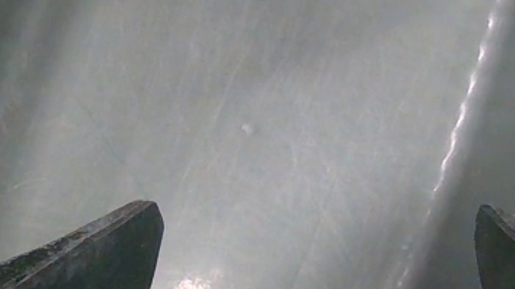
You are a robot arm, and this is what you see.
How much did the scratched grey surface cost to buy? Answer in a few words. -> Can't tell from the photo.
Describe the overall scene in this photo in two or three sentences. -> A scuffed, greyish surface with a slight sheen fills most of the view, with a bright wavy line of reflected light running down the right side. Two dark gripper fingers with worn edges poke in from the lower left and lower right. Nothing is held between them.
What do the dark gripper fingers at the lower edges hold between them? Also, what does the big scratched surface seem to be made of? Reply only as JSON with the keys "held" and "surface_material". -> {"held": null, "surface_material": "possibly metal"}
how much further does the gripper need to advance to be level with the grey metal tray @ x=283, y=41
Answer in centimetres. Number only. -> 14.9
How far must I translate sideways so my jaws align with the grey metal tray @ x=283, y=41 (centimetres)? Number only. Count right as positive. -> -3.1
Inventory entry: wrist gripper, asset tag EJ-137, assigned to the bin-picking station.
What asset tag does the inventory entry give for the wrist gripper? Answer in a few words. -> EJ-137
